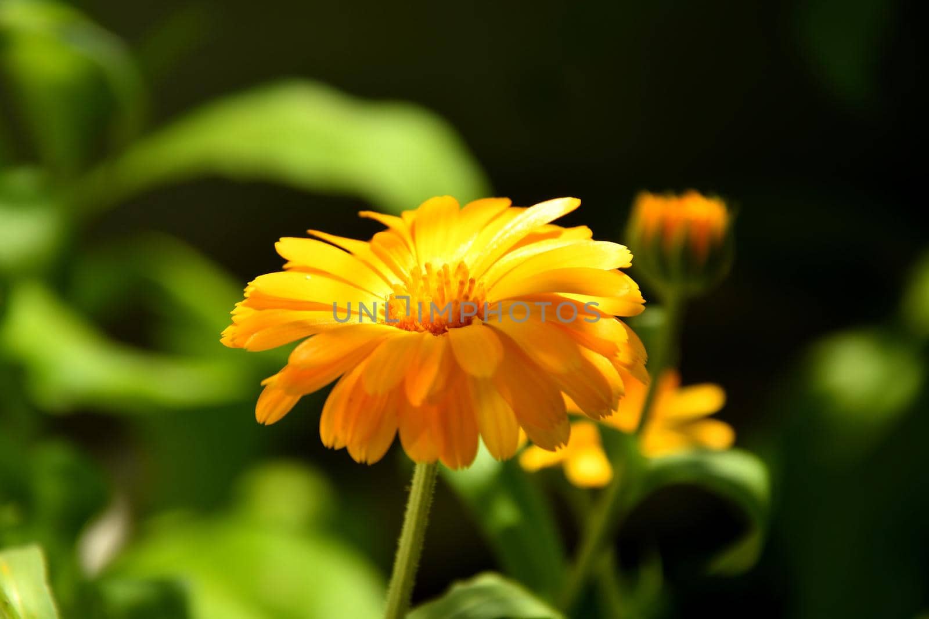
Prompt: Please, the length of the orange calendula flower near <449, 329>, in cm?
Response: Approximately 5.6 centimetres.

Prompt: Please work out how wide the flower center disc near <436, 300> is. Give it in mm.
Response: Approximately 15 millimetres.

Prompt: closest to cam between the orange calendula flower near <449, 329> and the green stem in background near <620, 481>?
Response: The orange calendula flower.

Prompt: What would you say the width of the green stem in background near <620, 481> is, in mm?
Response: Approximately 4 millimetres.

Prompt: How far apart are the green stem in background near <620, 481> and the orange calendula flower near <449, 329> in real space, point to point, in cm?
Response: Approximately 5.4 centimetres.

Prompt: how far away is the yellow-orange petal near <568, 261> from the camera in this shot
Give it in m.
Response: Approximately 0.190 metres.

